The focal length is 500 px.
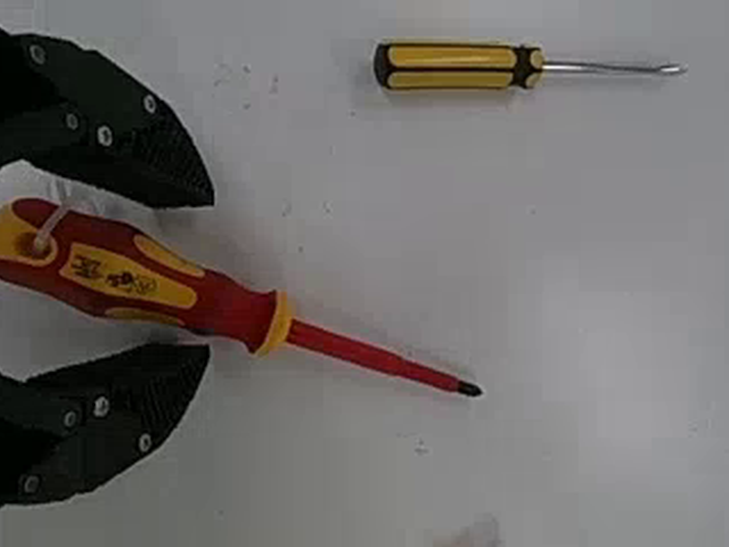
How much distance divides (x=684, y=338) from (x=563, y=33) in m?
0.175

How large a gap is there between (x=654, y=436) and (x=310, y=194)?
0.226m

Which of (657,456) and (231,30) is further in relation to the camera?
(657,456)

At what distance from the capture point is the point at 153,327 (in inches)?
7.23

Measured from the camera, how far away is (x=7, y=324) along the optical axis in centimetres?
17.0

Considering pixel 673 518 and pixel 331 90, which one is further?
pixel 673 518

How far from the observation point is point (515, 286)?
0.766 feet

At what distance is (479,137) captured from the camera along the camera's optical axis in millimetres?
224

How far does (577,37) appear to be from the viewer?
238 millimetres

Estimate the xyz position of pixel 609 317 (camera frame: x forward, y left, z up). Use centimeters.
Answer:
(25.2, -12.6, -2.3)

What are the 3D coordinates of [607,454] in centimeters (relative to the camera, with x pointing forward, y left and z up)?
(25.5, -12.7, -9.5)

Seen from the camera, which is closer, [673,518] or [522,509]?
[522,509]

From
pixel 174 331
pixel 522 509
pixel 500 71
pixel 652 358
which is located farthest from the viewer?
pixel 652 358

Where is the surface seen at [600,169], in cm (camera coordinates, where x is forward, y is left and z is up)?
(24.6, -11.9, 5.2)

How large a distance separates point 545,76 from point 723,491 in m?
0.258

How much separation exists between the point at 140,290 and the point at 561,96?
0.676 ft

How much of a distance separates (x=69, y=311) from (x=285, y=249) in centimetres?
8.0

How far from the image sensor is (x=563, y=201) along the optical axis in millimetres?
240

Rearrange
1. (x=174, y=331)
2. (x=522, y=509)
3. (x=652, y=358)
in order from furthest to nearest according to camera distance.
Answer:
(x=652, y=358) → (x=522, y=509) → (x=174, y=331)

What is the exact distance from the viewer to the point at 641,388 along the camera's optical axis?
0.856 ft

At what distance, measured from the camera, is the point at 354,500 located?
213 millimetres

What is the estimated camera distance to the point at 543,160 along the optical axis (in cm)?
23.5
